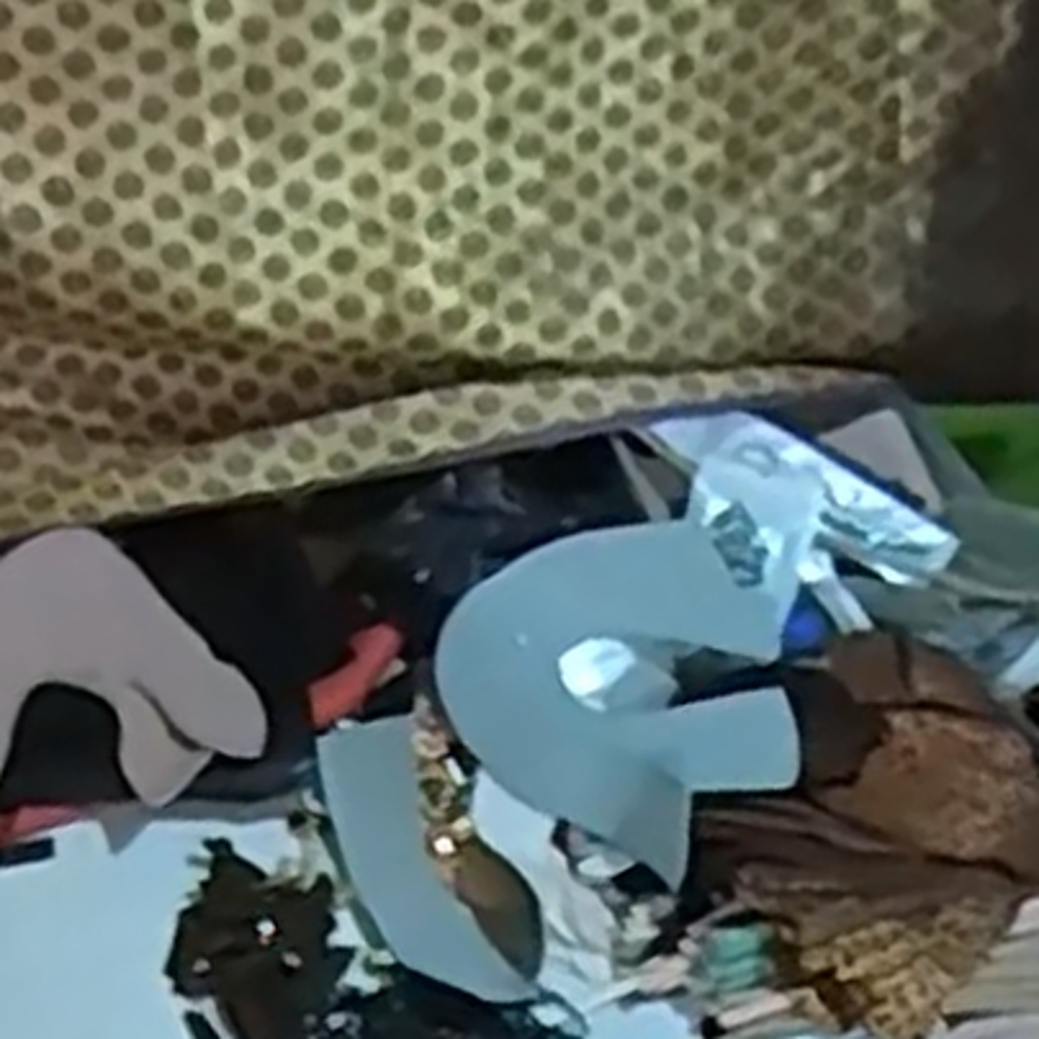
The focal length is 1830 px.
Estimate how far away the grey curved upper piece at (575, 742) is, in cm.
91.0
